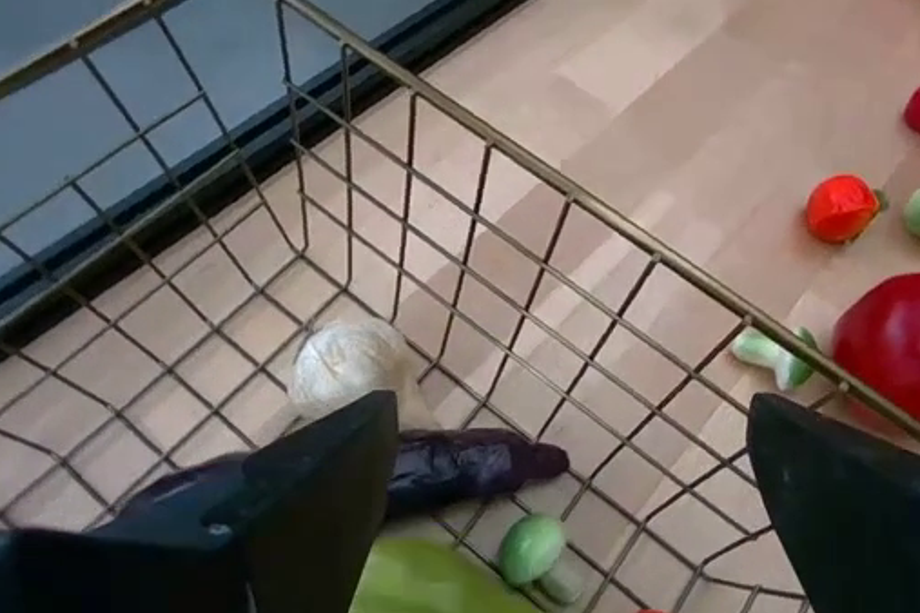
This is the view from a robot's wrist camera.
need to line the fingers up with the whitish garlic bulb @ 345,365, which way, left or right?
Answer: left
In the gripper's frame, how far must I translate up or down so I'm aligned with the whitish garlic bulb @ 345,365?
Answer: Down: 36 millimeters
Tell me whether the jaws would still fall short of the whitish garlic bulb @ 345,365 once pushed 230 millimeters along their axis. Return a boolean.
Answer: False
